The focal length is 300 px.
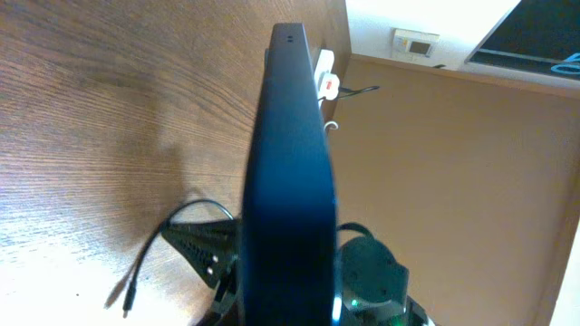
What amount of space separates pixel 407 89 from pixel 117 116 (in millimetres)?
1012

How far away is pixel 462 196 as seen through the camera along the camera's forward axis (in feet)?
3.097

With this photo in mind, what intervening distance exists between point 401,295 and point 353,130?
2.861 ft

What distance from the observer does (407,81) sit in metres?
1.043

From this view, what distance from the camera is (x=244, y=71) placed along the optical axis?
37.0 cm

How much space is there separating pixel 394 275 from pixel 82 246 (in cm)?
24.8

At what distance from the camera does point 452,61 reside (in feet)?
3.043

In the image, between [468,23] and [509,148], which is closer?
[468,23]

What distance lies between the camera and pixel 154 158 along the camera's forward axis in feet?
0.869

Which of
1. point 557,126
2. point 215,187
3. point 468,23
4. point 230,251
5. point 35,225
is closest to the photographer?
point 35,225

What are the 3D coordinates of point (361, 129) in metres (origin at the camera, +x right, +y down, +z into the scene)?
(0.255, -0.126, 1.064)

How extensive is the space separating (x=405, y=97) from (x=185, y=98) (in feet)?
3.041

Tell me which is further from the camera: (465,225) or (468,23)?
(465,225)

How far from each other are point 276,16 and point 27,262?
1.256 feet

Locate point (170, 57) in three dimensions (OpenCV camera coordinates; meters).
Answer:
(-0.101, -0.090, 0.247)

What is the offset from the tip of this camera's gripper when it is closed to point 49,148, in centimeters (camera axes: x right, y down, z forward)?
(-14.4, -4.3, 8.0)

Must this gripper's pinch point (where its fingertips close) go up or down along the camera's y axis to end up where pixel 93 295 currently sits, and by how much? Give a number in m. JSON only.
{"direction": "down", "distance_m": 0.076}

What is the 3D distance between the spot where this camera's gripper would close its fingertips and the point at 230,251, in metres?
0.193

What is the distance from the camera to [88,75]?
185 mm

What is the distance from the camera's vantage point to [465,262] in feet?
3.019

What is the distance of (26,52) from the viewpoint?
0.497 feet

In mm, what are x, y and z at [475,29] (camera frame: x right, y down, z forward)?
(465, -339, 733)

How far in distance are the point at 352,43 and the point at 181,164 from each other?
2.892 feet

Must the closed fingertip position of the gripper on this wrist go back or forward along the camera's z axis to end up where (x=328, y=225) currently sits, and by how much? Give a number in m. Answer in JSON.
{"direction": "back", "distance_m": 0.039}

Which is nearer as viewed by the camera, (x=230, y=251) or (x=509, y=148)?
(x=230, y=251)

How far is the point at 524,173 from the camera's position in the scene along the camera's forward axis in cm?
90.5

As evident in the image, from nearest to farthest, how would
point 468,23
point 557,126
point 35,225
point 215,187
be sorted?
point 35,225 < point 215,187 < point 468,23 < point 557,126
